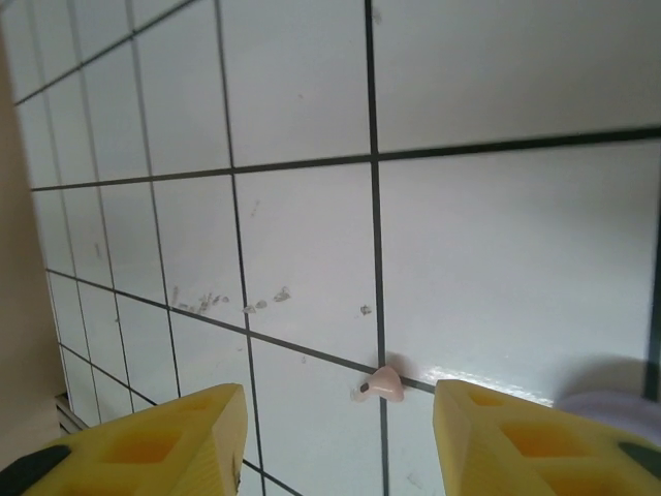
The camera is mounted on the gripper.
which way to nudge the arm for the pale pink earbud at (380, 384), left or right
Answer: Right
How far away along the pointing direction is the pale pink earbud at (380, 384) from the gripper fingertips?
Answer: 6.8 cm
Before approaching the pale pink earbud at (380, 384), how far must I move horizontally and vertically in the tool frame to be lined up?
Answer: 2.0 cm right / 6.1 cm down
